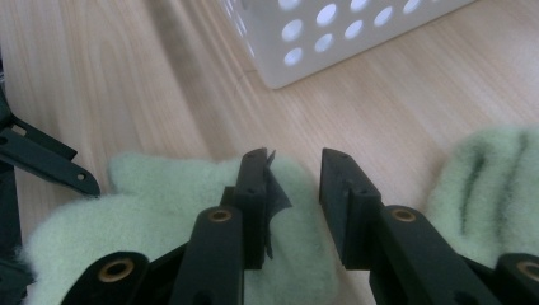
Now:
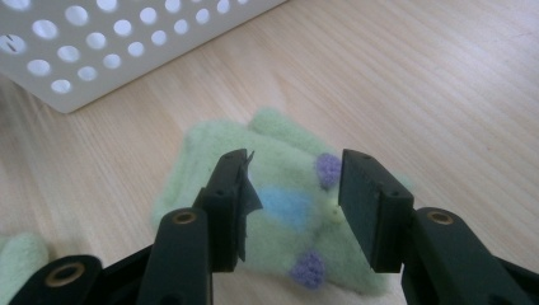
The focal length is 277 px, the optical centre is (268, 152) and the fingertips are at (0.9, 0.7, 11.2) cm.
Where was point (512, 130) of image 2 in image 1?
out of view
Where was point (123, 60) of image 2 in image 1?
[363, 29]
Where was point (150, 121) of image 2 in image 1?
[379, 111]
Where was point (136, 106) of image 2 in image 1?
[357, 89]
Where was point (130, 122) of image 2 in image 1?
[352, 109]
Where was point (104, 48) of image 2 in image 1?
[359, 13]
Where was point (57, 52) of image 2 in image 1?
[318, 14]
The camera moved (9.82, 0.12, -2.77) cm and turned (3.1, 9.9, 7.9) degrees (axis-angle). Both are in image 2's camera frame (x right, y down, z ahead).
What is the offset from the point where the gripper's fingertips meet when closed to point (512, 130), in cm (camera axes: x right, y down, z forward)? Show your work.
Match in image 1: out of view, so can't triangulate
Depth by eye ≈ 15.7 cm
Right of the camera ≈ 14.0 cm
Down from the camera ≈ -1.3 cm
From the fingertips = (right, down, depth) - fingertips = (14.0, -1.3, 15.7) - (0.9, 0.7, 11.2) = (13.1, -2.0, 4.5) cm
Would closing now pinch that exact spot? no
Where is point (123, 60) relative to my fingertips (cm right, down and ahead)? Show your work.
Match in image 1: (363, 29)
Lens distortion: small
With the camera's turn undone = (363, 29) rotated by (-3.1, -9.9, -7.9) degrees = (295, 43)
Shift in x = 295 - 123 = 172 px
Pixels from centre = 295 - 268 = 27 px
Depth = (focal length × move right - pixels from centre × move ahead) / shift = (277 × 9.82 - 27 × (-2.77)) / 172 = (2720.14 - (-74.79)) / 172 = 2794.93 / 172 = 16.2 cm
Right of the camera = (x - centre x) × depth / focal length = (123 - 268) × 16.2 / 277 = -8.5 cm
Down from the camera = (y - centre y) × depth / focal length = (60 - 152) × 16.2 / 277 = -5.4 cm
From the fingertips = (right, down, depth) - fingertips = (-8.5, -5.4, 16.2) - (0.9, 0.7, 11.2) = (-9.4, -6.1, 5.0) cm
Would closing now pinch that exact spot? no
